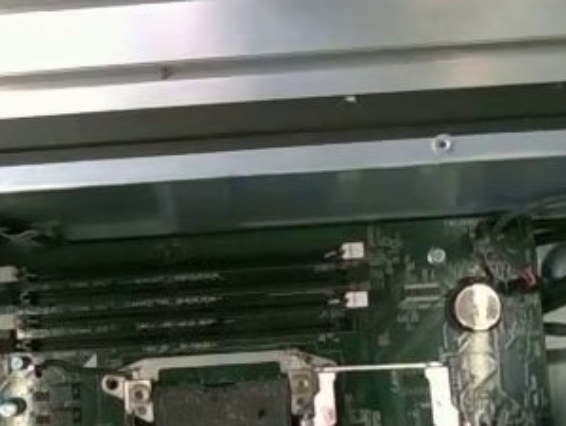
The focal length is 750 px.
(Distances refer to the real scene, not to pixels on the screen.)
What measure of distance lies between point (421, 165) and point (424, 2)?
0.709 ft

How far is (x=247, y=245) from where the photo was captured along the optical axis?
33.1 cm

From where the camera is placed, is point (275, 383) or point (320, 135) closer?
point (320, 135)

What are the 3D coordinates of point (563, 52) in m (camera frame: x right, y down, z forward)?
(0.132, -0.076, 0.384)

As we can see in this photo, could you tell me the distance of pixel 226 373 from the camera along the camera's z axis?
1.053 ft

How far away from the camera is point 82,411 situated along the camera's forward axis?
0.313 m

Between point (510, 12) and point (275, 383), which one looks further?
point (510, 12)

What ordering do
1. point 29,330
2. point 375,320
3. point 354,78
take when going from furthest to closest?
1. point 354,78
2. point 375,320
3. point 29,330

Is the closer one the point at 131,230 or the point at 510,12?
the point at 131,230

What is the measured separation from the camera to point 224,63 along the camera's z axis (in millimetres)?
371

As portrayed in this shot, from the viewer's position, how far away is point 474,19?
385 mm

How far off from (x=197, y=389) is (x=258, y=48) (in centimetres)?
16.7

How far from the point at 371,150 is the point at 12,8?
0.251m

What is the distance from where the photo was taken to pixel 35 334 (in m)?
0.314

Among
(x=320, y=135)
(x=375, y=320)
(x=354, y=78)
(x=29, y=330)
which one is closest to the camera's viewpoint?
(x=320, y=135)

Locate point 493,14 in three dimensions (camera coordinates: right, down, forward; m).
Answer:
(0.100, -0.095, 0.387)

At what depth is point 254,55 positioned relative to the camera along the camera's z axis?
0.373 metres

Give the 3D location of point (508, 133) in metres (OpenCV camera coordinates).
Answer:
(0.055, -0.019, 0.194)

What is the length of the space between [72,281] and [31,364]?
0.041 metres

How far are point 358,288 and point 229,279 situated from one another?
55mm

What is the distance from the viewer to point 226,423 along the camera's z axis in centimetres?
31.6

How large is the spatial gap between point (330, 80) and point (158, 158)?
201 mm

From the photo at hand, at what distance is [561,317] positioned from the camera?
35.7 centimetres
